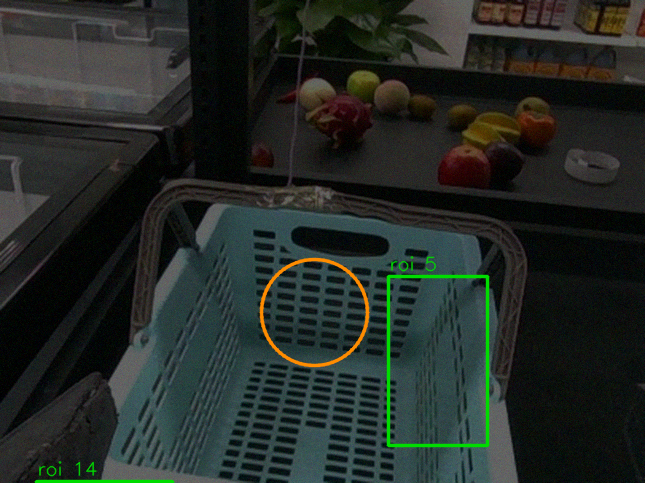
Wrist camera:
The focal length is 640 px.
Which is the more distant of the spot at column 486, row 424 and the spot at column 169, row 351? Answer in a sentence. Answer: When the spot at column 486, row 424 and the spot at column 169, row 351 are compared by camera distance, the farther is the spot at column 169, row 351.
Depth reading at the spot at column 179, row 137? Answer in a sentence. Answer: The estimated depth of the spot at column 179, row 137 from the camera is 1017 mm.
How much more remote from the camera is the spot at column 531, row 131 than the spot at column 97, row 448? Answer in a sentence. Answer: The depth gap between the spot at column 97, row 448 and the farther spot at column 531, row 131 is 1336 mm.
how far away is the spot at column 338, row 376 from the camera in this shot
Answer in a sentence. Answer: From the viewpoint of this photo, the spot at column 338, row 376 is 755 mm away.
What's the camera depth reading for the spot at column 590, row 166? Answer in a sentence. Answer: Along the camera's viewing axis, the spot at column 590, row 166 is 1341 mm out.
